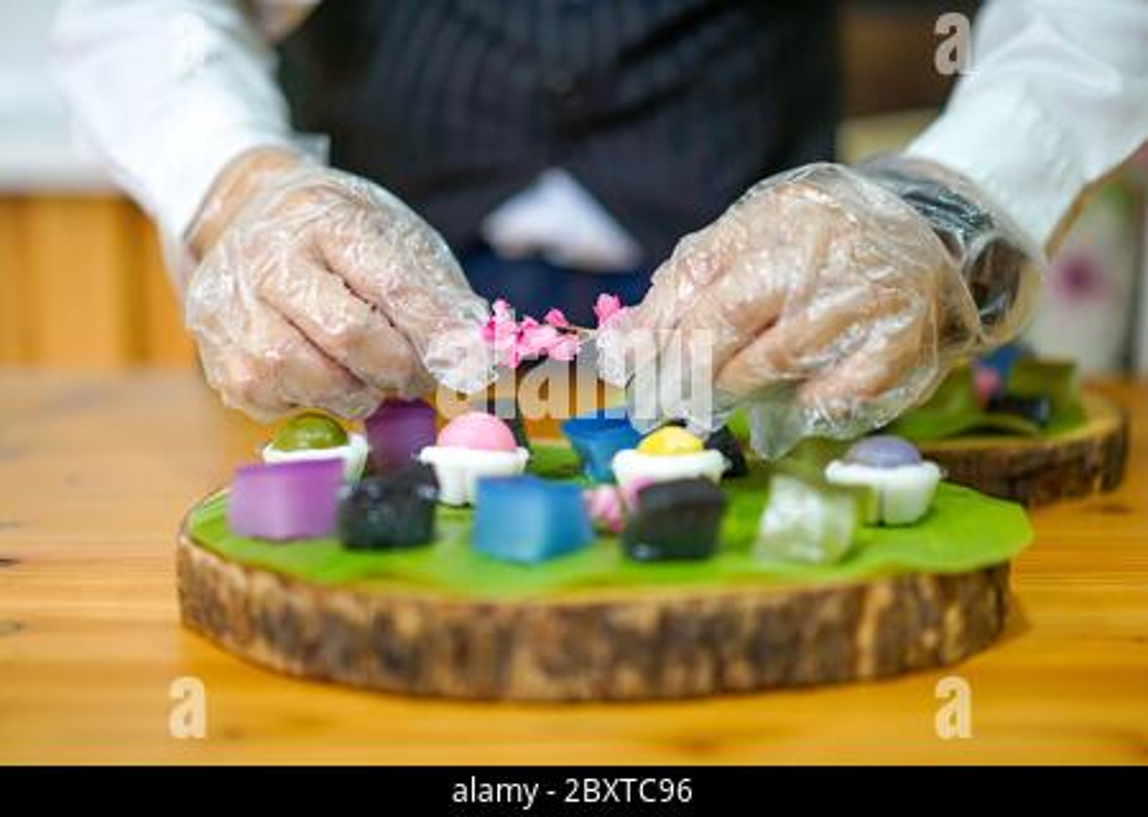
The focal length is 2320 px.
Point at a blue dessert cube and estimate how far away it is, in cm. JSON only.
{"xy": [529, 519], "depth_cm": 73.1}
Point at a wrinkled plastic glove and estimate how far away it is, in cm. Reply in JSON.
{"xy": [822, 302], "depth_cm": 81.9}
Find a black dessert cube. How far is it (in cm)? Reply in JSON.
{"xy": [674, 522], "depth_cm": 72.9}
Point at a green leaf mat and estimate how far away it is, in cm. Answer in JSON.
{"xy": [608, 568], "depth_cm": 72.5}
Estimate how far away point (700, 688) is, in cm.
71.4
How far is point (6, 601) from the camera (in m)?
0.828
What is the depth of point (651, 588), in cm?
71.0
